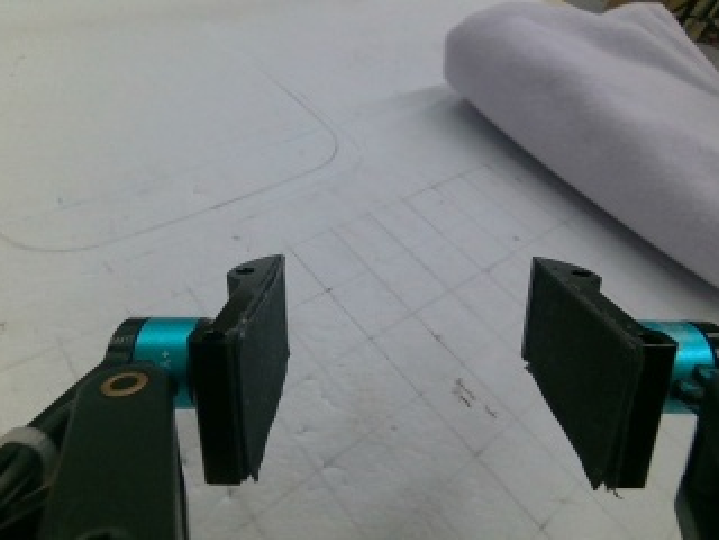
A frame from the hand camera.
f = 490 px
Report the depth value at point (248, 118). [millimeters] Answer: 234 millimeters, roughly.
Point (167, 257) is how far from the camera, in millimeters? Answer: Approximately 168 millimeters.
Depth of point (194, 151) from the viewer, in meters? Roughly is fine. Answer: That's 0.21 meters.
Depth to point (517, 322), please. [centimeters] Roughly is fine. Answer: About 18 centimeters from the camera.
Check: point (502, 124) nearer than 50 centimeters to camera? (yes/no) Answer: Yes.
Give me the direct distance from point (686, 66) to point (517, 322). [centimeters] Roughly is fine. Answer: I'd say 22 centimeters.
